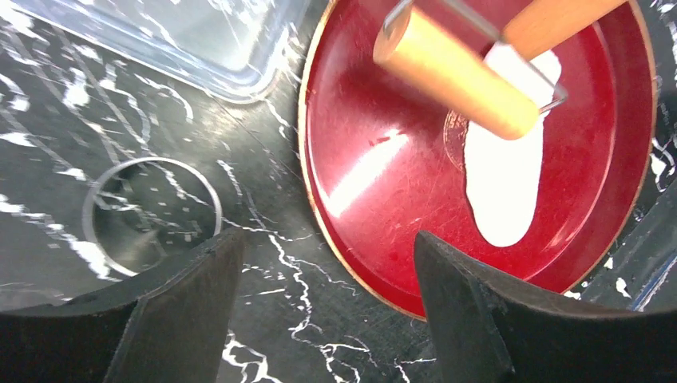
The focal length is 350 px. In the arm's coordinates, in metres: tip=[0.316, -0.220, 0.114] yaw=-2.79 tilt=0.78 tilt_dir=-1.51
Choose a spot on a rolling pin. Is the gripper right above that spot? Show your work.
Rolling pin: at (421, 53)
Spot straight below the gripper: (290, 201)
Gap right in the image ≈ 0.051 m
Gap up in the image ≈ 0.082 m
Image right, in the arm's axes = (cos(yaw), sin(yaw)) = (cos(-2.79), sin(-2.79)) = (-0.939, -0.344)
Image up, in the arm's axes = (-sin(yaw), cos(yaw)) = (0.344, -0.939)
Move = gap right × image right + gap up × image up = 0.051 × (-0.939, -0.344) + 0.082 × (0.344, -0.939) = (-0.020, -0.095) m
Target = tip + move = (0.316, -0.220) + (-0.020, -0.095) = (0.296, -0.315) m
Distance to move = √((-0.020)² + (-0.095)²) = 0.097 m
Lined up (within 0.02 m)? 0.097 ≥ 0.02, so no
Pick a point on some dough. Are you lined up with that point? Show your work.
Dough: at (501, 159)
Spot straight below the gripper: (290, 201)
Gap right in the image ≈ 0.170 m
Gap up in the image ≈ 0.028 m
Image right, in the arm's axes = (cos(yaw), sin(yaw)) = (cos(-2.79), sin(-2.79)) = (-0.939, -0.344)
Image up, in the arm's axes = (-sin(yaw), cos(yaw)) = (0.344, -0.939)
Move = gap right × image right + gap up × image up = 0.170 × (-0.939, -0.344) + 0.028 × (0.344, -0.939) = (-0.150, -0.085) m
Target = tip + move = (0.316, -0.220) + (-0.150, -0.085) = (0.166, -0.305) m
Distance to move = √((-0.150)² + (-0.085)²) = 0.172 m
Lined up (within 0.02 m)? 0.172 ≥ 0.02, so no
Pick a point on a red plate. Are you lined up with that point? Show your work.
Red plate: at (384, 183)
Spot straight below the gripper: (290, 201)
Gap right in the image ≈ 0.069 m
Gap up in the image ≈ 0.012 m
Image right, in the arm's axes = (cos(yaw), sin(yaw)) = (cos(-2.79), sin(-2.79)) = (-0.939, -0.344)
Image up, in the arm's axes = (-sin(yaw), cos(yaw)) = (0.344, -0.939)
Move = gap right × image right + gap up × image up = 0.069 × (-0.939, -0.344) + 0.012 × (0.344, -0.939) = (-0.061, -0.035) m
Target = tip + move = (0.316, -0.220) + (-0.061, -0.035) = (0.255, -0.255) m
Distance to move = √((-0.061)² + (-0.035)²) = 0.070 m
Lined up (within 0.02 m)? 0.070 ≥ 0.02, so no
